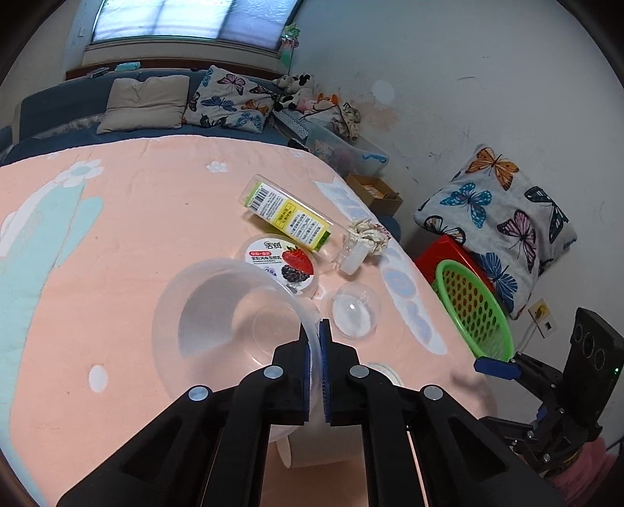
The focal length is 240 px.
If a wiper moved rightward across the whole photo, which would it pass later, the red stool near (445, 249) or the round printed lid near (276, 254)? the red stool
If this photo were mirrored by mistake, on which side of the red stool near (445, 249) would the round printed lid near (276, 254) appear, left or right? right
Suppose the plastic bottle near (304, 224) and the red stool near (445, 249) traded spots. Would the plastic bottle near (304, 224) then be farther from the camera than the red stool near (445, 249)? yes
